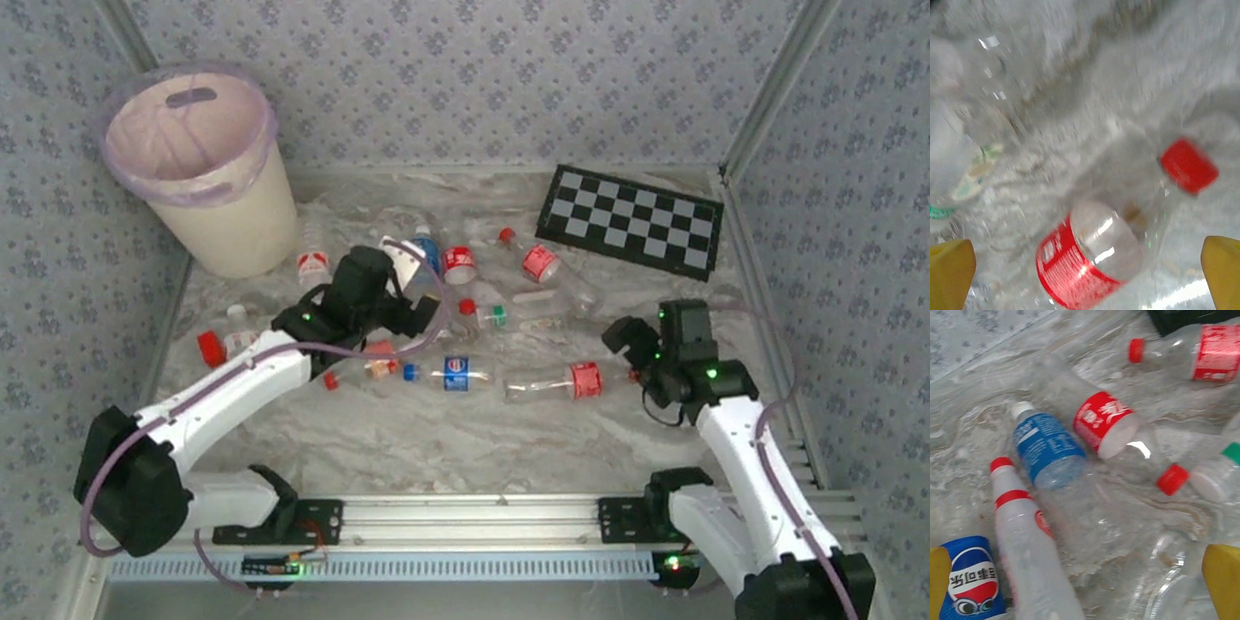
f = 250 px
Under 11 cm from my fingertips to the blue-labelled bottle near (1049, 448)? Reply YES or NO.
NO
distance left right from fingers to the white bottle near (1027, 549) in cm? Use a full sentence.
To be in line with the white bottle near (1027, 549), the fingertips should slide 4.3 cm left.
The white bottle near (1027, 549): how far in front of the fingers, along the direction the hand points in cm? Use a full sentence.
The forward distance from the fingertips along the gripper's pointing direction to the white bottle near (1027, 549) is 10.6 cm.
